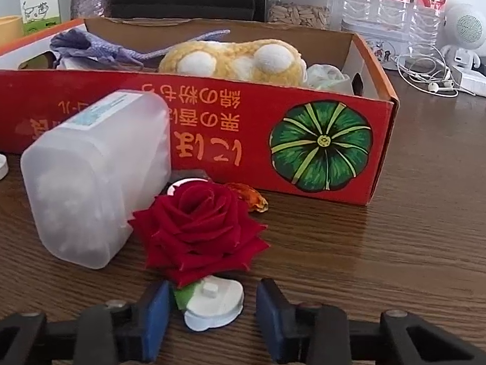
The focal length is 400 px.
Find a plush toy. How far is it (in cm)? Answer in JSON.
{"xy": [239, 61], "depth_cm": 24.8}
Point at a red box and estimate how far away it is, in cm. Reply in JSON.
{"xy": [323, 146], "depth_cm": 21.9}
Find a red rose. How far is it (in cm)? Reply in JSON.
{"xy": [201, 231], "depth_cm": 16.7}
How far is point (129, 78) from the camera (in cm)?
22.2
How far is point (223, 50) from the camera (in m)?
0.251
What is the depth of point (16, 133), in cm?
26.9
